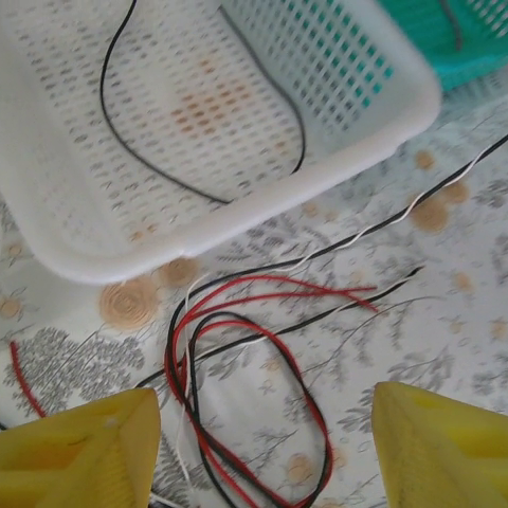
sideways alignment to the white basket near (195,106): Left 6 cm
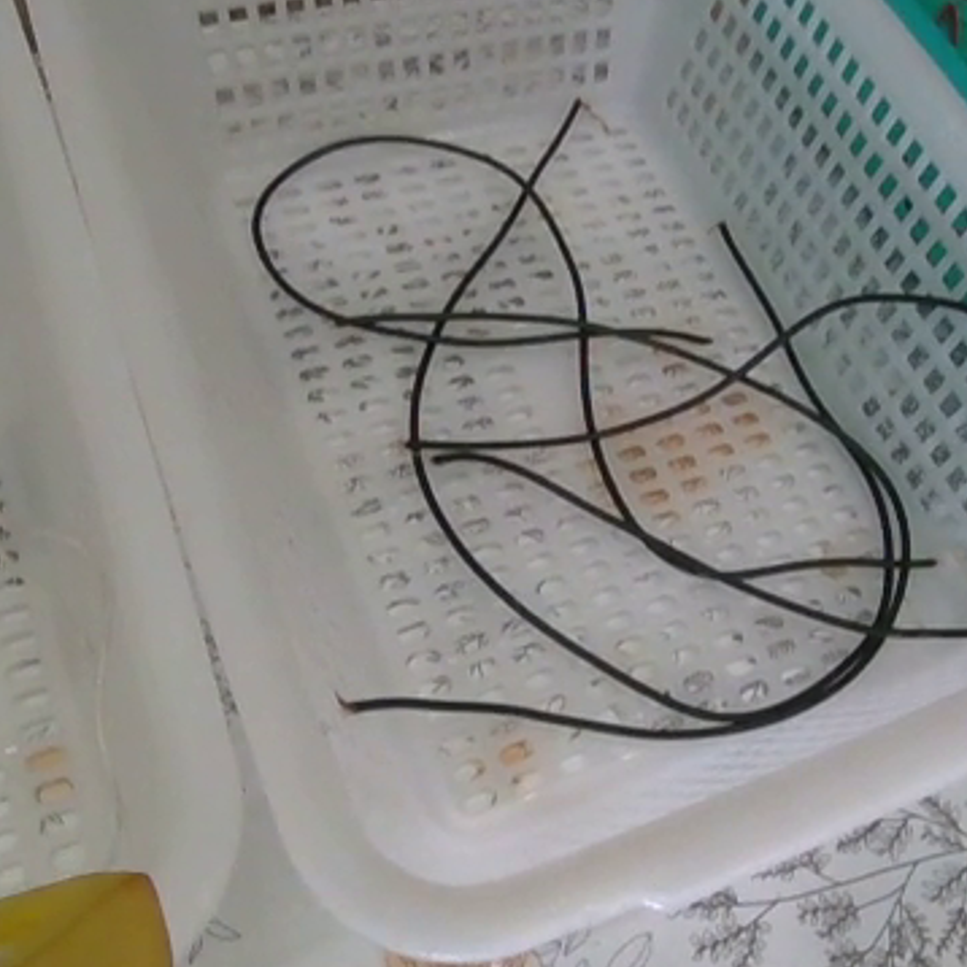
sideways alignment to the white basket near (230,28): Left 13 cm
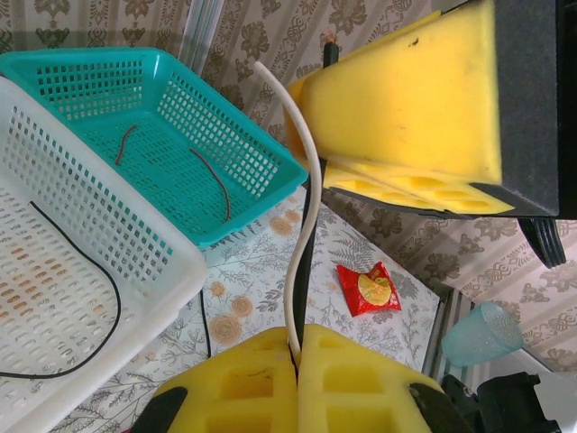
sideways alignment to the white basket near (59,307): Left 24 cm
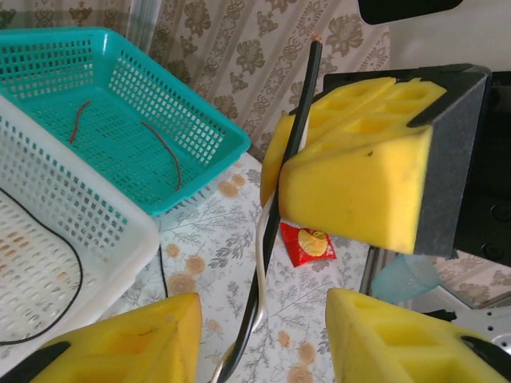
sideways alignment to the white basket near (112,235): Left 17 cm
